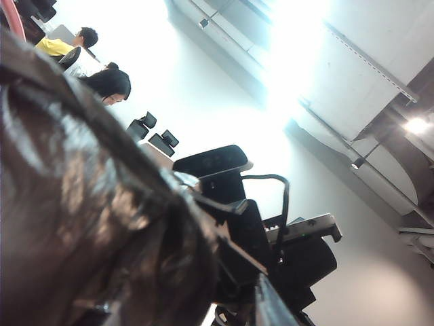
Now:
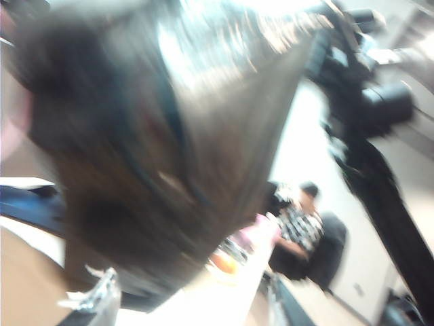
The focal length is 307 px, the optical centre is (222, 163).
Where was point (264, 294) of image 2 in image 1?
out of view
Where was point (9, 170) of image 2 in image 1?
out of view
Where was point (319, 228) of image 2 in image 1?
hidden
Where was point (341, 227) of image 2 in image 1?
hidden
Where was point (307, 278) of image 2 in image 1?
out of view
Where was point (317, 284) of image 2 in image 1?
out of view
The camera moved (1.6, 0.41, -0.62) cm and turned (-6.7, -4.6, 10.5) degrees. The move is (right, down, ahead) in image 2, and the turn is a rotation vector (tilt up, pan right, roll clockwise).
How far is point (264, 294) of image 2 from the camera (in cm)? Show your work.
In image 1: out of view, so can't triangulate
Estimated depth ≈ 315.9 cm
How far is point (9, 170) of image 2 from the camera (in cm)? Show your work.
In image 1: out of view, so can't triangulate
Estimated depth ≈ 79.9 cm
